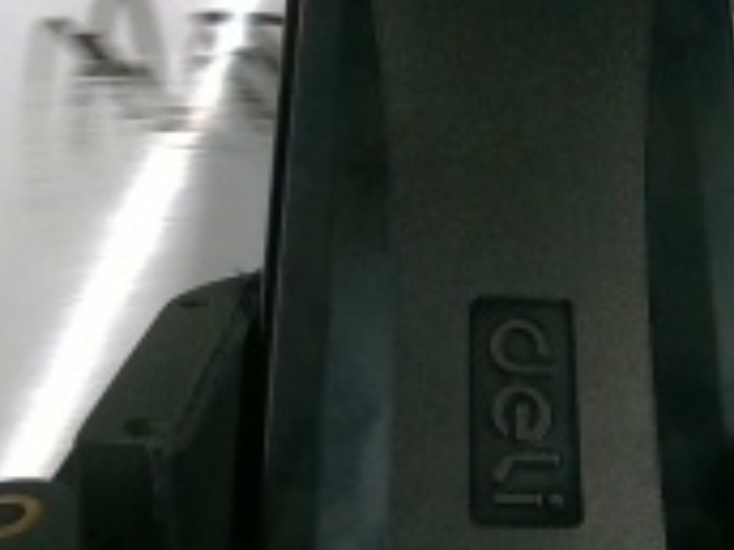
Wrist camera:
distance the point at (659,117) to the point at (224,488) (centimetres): 5.2
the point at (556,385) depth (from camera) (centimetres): 7.6
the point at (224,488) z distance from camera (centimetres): 7.3
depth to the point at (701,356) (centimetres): 7.8
